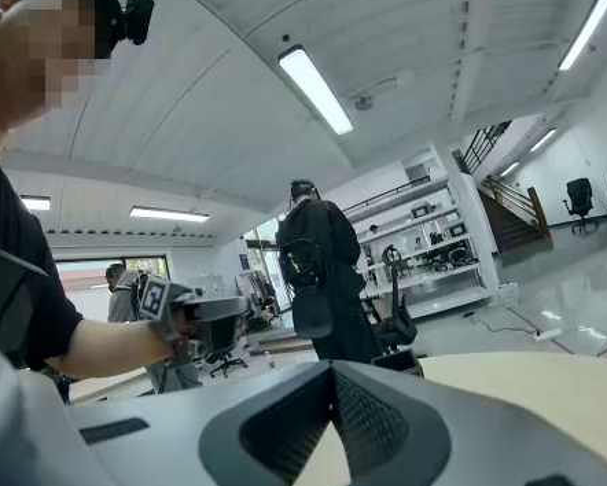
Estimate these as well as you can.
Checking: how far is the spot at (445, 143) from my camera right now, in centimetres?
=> 267.9 cm
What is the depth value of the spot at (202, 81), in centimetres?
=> 145.2 cm
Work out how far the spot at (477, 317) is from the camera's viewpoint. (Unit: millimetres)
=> 1923 mm
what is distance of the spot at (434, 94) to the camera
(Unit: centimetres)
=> 207.2 cm
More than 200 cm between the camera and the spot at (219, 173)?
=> yes
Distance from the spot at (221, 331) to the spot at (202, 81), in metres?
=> 2.008 m
